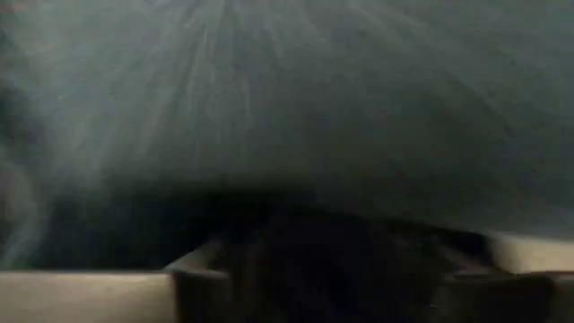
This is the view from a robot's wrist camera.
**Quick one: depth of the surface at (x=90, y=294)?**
Around 3.5 cm

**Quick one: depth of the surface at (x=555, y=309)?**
Around 3.6 cm

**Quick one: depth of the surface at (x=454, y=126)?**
Around 10.0 cm

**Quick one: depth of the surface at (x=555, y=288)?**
Around 3.5 cm

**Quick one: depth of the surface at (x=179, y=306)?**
Around 3.5 cm

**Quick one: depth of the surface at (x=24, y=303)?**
Around 3.5 cm

